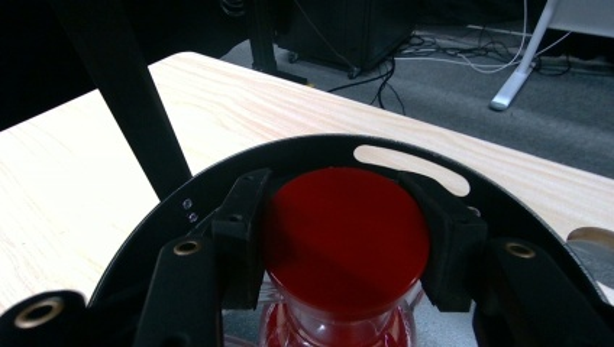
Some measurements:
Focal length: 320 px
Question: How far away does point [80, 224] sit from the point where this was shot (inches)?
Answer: Around 9.8 in.

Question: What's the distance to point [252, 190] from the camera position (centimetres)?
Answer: It's about 8.7 cm away.

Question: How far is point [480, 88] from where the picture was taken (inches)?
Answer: Point [480, 88] sits about 61.5 in away.

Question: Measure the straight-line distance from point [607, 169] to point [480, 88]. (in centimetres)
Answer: About 63.7 cm, straight-line.

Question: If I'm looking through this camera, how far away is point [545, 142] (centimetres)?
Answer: Roughly 124.9 cm from the viewpoint.

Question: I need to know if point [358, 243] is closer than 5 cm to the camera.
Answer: No.

